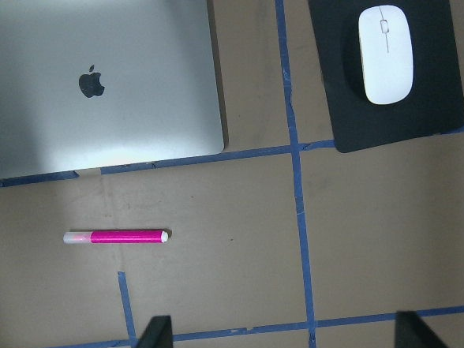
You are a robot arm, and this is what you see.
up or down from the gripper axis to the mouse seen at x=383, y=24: Up.
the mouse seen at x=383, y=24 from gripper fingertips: 381 millimetres.
